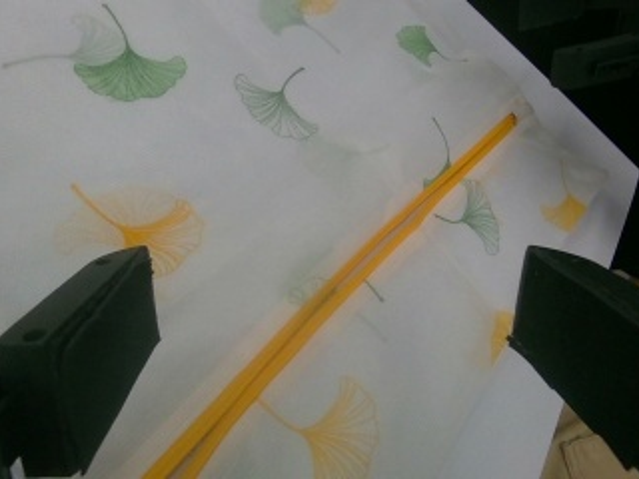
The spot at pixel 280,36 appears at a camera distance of 27.9 centimetres.
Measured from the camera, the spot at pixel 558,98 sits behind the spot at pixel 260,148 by 18.1 centimetres.
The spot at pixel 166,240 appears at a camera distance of 18.7 centimetres.
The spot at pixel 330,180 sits 24.7 centimetres from the camera.
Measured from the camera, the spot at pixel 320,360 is 19.9 centimetres away.
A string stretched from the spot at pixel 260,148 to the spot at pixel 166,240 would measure 7.6 centimetres.
